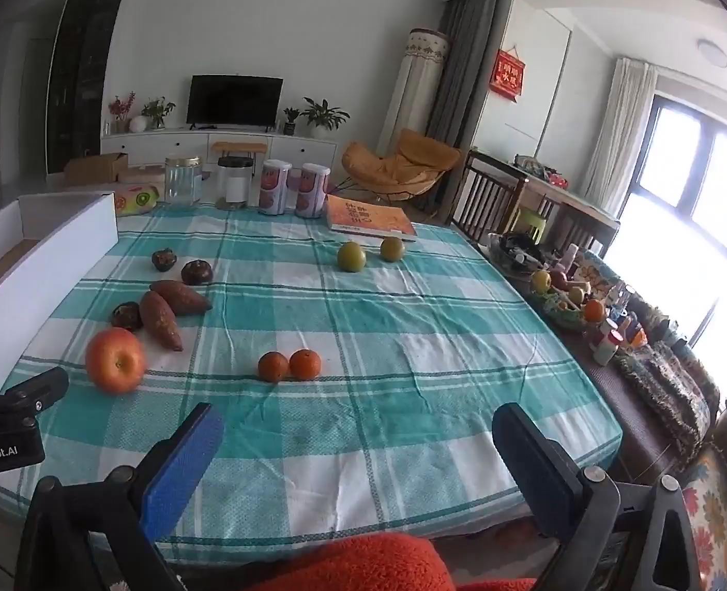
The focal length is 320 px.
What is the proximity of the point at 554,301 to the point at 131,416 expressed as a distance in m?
0.898

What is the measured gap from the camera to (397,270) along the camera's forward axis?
0.597 meters

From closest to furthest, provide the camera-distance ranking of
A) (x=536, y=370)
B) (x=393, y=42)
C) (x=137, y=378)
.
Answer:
1. (x=137, y=378)
2. (x=536, y=370)
3. (x=393, y=42)

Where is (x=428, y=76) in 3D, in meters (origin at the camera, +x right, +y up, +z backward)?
(0.590, 1.963, -2.319)

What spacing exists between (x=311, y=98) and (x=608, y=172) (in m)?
2.946

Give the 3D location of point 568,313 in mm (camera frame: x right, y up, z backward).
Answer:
(521, -38, -689)

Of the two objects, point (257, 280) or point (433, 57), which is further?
point (433, 57)

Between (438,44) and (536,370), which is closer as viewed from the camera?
(536,370)

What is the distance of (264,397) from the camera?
30.2 cm

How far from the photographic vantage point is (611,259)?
7.994ft

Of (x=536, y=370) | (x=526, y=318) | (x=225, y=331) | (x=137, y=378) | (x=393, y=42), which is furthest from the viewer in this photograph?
(x=393, y=42)

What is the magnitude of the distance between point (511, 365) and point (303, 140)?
2776 millimetres

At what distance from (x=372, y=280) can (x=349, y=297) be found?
0.232ft

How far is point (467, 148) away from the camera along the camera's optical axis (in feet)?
7.601

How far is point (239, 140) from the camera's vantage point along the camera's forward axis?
246.0 centimetres

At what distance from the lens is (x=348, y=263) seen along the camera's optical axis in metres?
0.538

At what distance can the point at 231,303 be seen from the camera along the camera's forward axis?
1.347ft

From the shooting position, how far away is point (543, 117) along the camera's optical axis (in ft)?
7.369

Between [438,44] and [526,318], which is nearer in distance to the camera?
[526,318]

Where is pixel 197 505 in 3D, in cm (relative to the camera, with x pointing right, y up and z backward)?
(-13.4, -16.8, -19.0)

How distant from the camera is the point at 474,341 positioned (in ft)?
1.546

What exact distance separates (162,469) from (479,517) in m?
0.303

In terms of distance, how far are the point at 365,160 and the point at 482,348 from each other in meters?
2.000
